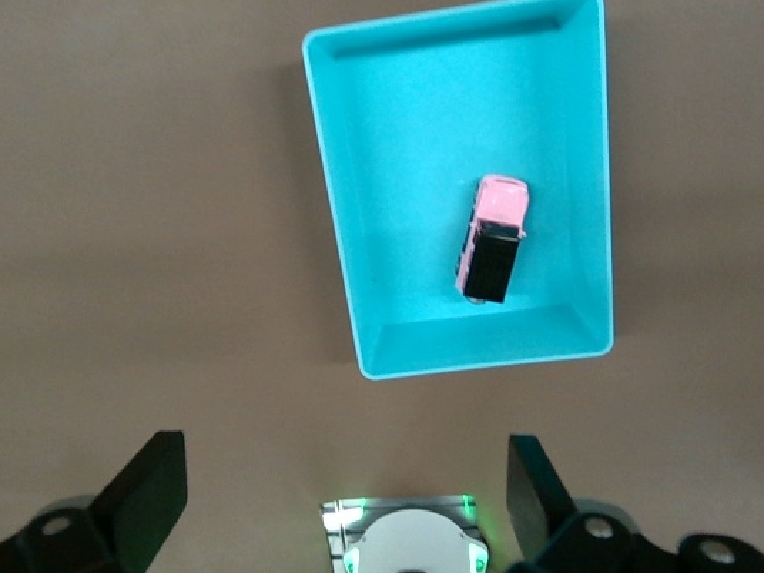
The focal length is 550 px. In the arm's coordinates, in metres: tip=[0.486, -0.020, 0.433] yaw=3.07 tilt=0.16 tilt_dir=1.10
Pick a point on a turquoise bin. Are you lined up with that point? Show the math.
Turquoise bin: at (439, 99)
Going straight down, the gripper lands at: (399, 196)
Error right in the image ≈ 0.041 m
Error up in the image ≈ 0.097 m
Image right, in the arm's axes = (cos(yaw), sin(yaw)) = (cos(3.07), sin(3.07)) = (-0.997, 0.072)
Image up, in the arm's axes = (-sin(yaw), cos(yaw)) = (-0.072, -0.997)
Move = error right × image right + error up × image up = 0.041 × (-0.997, 0.072) + 0.097 × (-0.072, -0.997) = (-0.048, -0.094) m
Target = tip + move = (0.486, -0.020) + (-0.048, -0.094) = (0.438, -0.114) m
Length of the move = √((-0.048)² + (-0.094)²) = 0.106 m
Lined up (within 0.02 m)? 0.106 ≥ 0.02, so no
